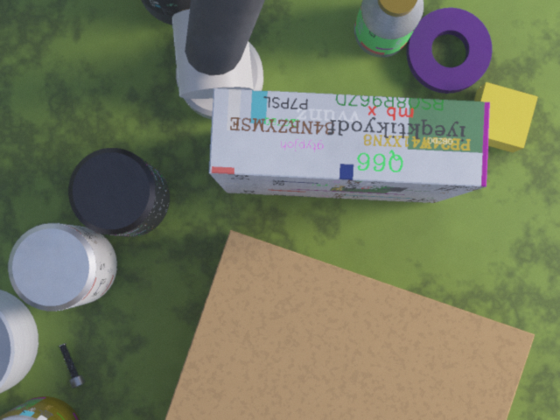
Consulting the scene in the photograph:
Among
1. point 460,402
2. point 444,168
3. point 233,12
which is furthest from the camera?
point 460,402

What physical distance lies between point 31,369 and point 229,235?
0.738ft

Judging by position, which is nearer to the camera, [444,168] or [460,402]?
[444,168]

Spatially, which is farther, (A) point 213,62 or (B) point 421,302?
(B) point 421,302

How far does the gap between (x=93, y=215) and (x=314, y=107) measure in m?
0.22

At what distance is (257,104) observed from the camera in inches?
29.37

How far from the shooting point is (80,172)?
0.88 meters

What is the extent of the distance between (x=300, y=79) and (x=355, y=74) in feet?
0.16

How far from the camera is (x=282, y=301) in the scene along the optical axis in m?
0.90

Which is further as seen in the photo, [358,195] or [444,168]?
[358,195]

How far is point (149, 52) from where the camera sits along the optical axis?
3.283ft

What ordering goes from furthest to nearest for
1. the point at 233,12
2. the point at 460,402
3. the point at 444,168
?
the point at 460,402 → the point at 444,168 → the point at 233,12

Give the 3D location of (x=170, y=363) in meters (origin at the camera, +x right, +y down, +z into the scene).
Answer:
(-0.093, 0.131, 0.991)

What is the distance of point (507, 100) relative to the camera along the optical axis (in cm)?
95.5

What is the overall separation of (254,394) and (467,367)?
0.17 meters

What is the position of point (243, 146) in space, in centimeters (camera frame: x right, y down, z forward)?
(-2.3, -4.1, 74.5)

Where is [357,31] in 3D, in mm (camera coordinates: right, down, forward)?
(65, -149, 972)

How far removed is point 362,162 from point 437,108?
59 mm

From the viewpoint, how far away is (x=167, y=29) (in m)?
1.00

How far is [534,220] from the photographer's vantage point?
1.00 meters

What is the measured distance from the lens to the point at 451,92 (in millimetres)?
993

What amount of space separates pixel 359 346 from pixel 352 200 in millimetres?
147

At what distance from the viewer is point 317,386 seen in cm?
90.1
